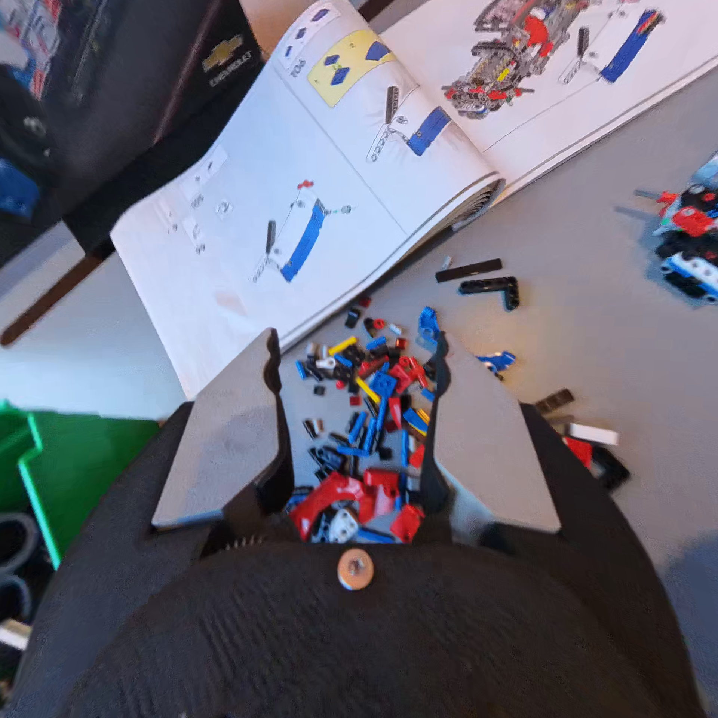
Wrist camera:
(1) What distance separates the black L-shaped beam located at (493, 289) from the camera?
Options: 9.8 centimetres | 14.7 centimetres | 21.9 centimetres
Solution: 21.9 centimetres
(2) Looking at this photo, what's the depth of the green bin located at (58, 458)?
Options: 16.1 centimetres | 3.8 centimetres | 7.8 centimetres
Solution: 16.1 centimetres
(3) Does the open instruction booklet located at (311, 174) fall at a range of less than 38 centimetres from the camera?
Options: Yes | No
Solution: Yes
(4) Depth of point (546, 343) from the viewer?
Options: 97.8 centimetres | 45.7 centimetres | 21.3 centimetres
Solution: 21.3 centimetres
(5) Estimate depth: point (634, 55).
Options: 23.0 centimetres | 33.0 centimetres
Solution: 23.0 centimetres
(6) which is nearer, point (140, 60) or point (257, 399)
Options: point (140, 60) | point (257, 399)
Solution: point (257, 399)
(7) I want to know how far point (457, 281) is from the camera.
Options: 85.4 centimetres | 23.0 centimetres | 44.3 centimetres | 164.4 centimetres
Solution: 23.0 centimetres
